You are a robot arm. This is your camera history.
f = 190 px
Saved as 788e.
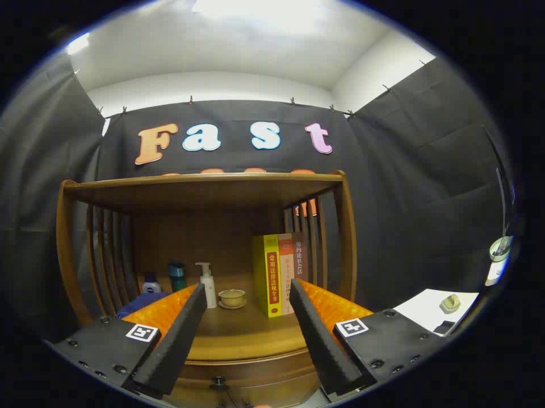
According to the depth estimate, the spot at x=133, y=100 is 40.7 inches from the camera.
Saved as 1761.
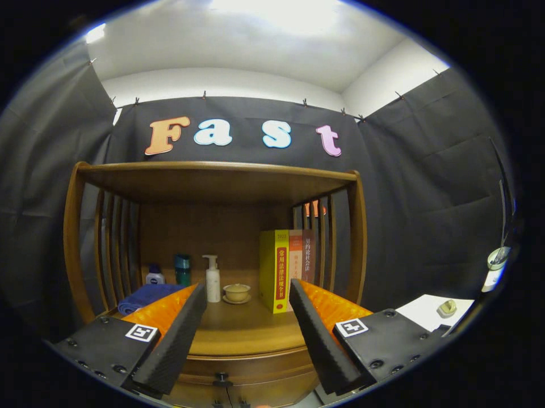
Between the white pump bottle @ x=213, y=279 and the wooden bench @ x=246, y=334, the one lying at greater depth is the white pump bottle.
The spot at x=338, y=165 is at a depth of 48.0 inches.
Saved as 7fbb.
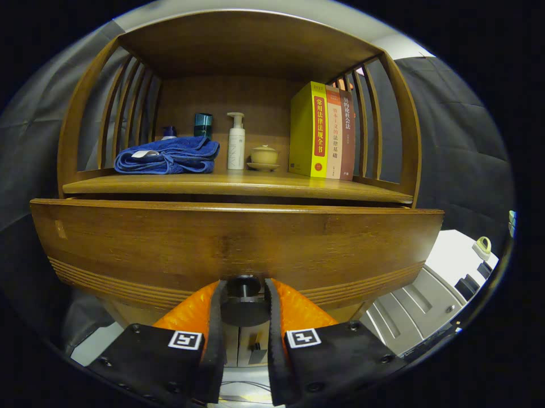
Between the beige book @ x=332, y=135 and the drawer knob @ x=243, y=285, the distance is 16.5 inches.
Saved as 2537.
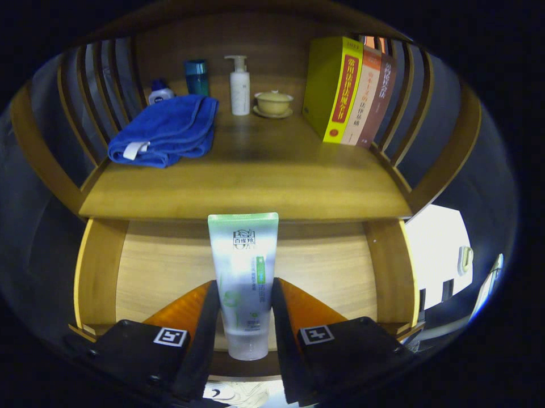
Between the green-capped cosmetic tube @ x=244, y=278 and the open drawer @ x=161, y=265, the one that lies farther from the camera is the open drawer.
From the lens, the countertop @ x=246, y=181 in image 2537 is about 11.3 inches away.
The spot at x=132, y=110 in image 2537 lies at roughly 11.8 inches from the camera.
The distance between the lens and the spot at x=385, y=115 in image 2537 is 12.0 inches.
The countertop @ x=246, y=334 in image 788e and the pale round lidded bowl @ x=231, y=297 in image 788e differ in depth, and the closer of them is the countertop.
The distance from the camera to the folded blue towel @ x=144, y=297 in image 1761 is 13.4 inches.
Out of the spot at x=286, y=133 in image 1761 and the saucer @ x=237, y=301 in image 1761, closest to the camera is the saucer @ x=237, y=301 in image 1761.
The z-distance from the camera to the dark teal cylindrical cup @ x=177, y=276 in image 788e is 19.9 inches.
